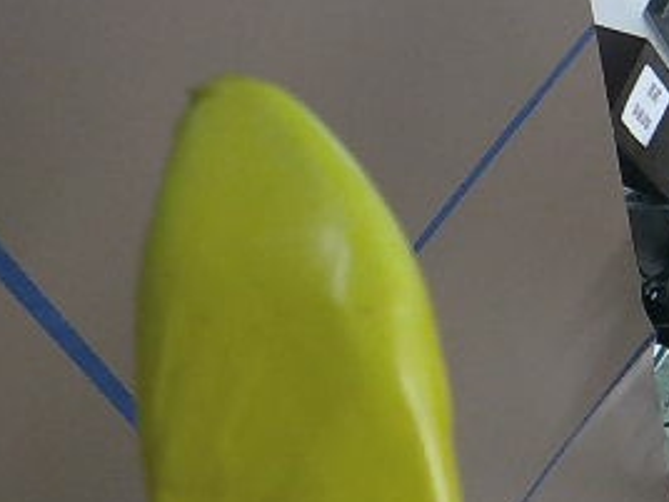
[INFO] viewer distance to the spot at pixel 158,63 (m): 0.49
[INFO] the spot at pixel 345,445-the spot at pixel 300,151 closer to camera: spot at pixel 345,445
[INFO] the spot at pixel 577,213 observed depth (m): 0.88
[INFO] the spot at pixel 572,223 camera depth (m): 0.88
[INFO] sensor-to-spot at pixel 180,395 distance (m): 0.14
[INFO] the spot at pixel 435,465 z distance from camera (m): 0.14
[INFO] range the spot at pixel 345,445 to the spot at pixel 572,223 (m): 0.77
